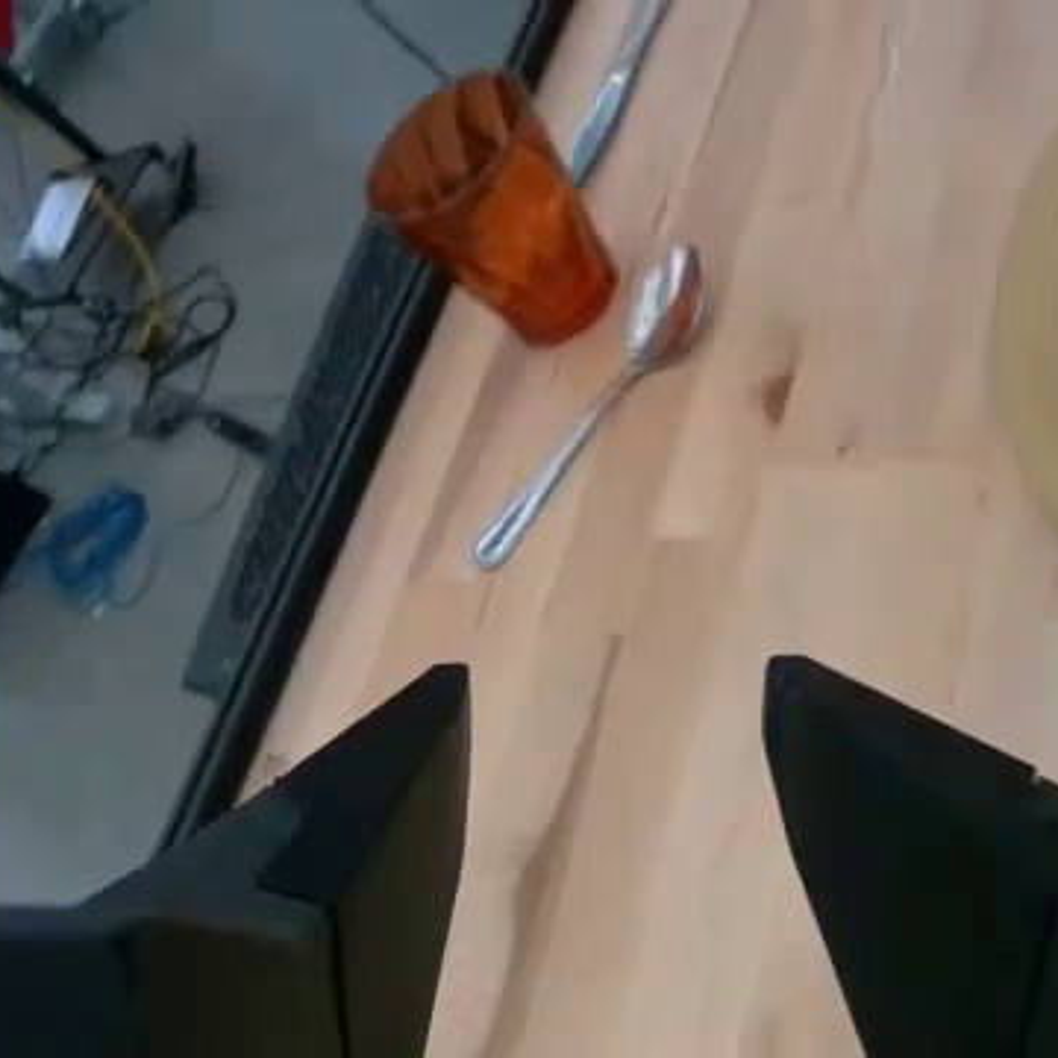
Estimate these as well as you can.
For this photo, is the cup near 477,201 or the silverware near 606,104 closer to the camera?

The cup is nearer the lens.

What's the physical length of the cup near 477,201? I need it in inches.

It measures roughly 5.1 in.

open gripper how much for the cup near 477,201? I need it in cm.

7.8 cm

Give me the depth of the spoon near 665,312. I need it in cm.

The camera is 44.6 cm from the spoon near 665,312.

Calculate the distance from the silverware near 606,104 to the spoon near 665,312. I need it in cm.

About 19.6 cm apart.

